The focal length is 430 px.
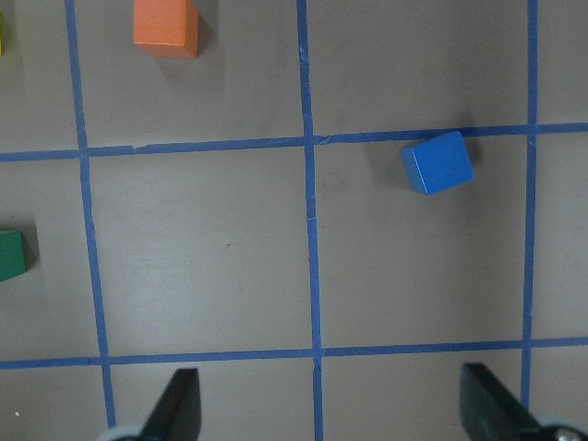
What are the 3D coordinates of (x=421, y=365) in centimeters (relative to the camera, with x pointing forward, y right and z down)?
(48.8, 14.6, 16.7)

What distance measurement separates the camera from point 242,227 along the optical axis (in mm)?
473

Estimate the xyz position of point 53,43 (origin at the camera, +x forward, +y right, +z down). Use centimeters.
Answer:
(45.2, -25.6, -18.8)

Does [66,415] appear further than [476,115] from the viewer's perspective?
Yes

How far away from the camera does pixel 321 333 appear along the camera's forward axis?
48.6 centimetres

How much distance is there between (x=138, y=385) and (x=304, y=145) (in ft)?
1.106

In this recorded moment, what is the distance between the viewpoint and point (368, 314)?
18.97 inches

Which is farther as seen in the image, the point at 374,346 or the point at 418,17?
the point at 374,346

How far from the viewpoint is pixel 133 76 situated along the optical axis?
45.4cm

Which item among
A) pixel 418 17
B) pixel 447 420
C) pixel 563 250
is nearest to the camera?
pixel 418 17

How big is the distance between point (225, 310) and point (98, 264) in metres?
0.152

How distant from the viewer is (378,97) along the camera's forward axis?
450mm

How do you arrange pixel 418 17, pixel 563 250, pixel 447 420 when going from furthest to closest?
pixel 447 420, pixel 563 250, pixel 418 17

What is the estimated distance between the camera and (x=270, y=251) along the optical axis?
475 millimetres

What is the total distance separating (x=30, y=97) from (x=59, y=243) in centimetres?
16.1

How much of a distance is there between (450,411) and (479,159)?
291 millimetres

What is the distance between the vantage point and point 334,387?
494 mm

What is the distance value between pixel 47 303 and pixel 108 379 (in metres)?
0.112

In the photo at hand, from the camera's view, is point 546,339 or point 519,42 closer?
point 519,42

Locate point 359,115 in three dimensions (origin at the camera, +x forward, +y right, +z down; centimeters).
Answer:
(45.3, 7.0, -11.2)

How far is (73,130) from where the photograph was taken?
0.464 meters

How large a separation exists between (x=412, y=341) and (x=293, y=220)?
19.4 centimetres

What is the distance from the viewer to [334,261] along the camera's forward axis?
0.475 m
